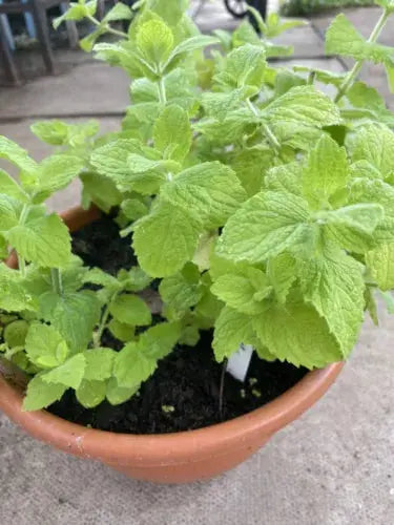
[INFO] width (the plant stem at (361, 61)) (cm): 0.3
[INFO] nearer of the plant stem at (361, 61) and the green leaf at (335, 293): green leaf
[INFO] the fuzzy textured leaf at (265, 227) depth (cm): 45.2
